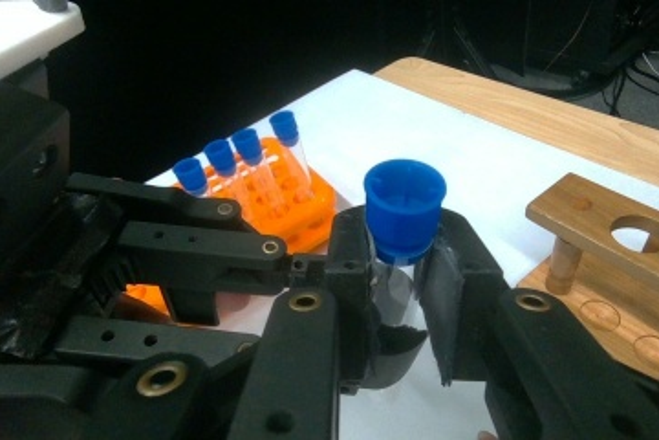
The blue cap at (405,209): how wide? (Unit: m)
~0.012 m
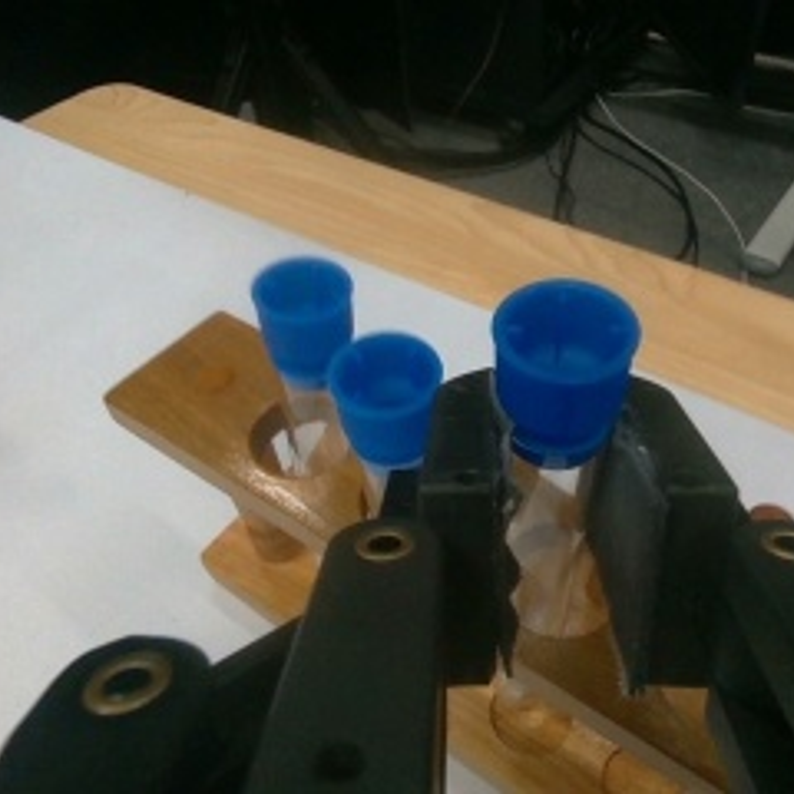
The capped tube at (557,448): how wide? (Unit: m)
~0.013 m
